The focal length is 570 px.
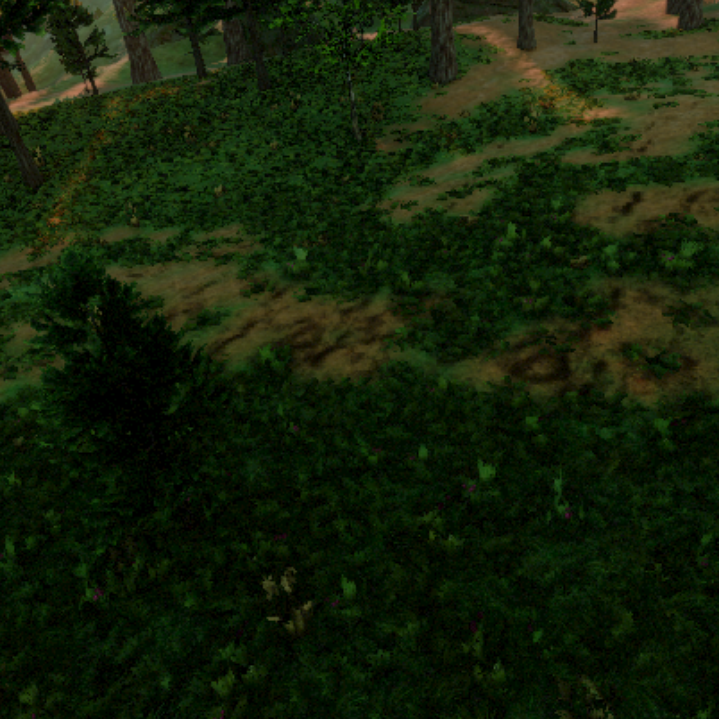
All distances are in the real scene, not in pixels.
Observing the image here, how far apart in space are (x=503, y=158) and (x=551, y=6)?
26.1 metres

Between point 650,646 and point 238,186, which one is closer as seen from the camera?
point 650,646

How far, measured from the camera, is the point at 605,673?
4902 mm

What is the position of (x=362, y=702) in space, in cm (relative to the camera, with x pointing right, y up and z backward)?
(1, -295, -499)

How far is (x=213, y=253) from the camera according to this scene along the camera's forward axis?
50.0 feet

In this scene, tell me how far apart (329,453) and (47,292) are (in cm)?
416

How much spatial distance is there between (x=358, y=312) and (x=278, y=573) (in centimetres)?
590

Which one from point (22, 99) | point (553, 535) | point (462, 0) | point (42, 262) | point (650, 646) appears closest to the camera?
point (650, 646)

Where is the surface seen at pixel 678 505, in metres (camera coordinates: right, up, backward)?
(3.43, -1.57, -6.38)

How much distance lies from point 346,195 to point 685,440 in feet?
42.6

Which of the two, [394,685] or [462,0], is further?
[462,0]

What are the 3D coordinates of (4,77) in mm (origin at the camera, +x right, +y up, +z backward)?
(-28866, 22910, -44812)

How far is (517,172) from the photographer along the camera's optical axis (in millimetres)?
16060

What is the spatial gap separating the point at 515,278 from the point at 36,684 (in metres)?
9.36

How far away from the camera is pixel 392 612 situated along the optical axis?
568cm

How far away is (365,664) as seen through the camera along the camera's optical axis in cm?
527

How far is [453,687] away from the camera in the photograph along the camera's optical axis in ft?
16.3

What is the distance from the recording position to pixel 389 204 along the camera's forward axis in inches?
634

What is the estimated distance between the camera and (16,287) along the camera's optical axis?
15155mm

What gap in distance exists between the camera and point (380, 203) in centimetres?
1642

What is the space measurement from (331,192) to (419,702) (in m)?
15.5

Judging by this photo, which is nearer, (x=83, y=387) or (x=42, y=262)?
(x=83, y=387)

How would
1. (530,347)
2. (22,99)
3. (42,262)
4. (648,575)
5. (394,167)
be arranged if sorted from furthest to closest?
(22,99) → (394,167) → (42,262) → (530,347) → (648,575)
